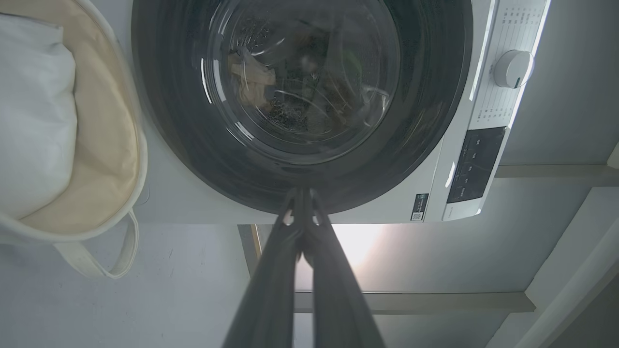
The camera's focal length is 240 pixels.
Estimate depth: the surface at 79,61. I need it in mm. Approximately 362 mm.
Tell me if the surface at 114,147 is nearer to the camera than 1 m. yep
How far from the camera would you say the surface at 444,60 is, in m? Its depth is about 0.363 m.
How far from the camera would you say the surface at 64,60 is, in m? Around 0.354 m.
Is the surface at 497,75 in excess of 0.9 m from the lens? nope
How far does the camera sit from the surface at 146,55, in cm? I'd say 35.5 cm.
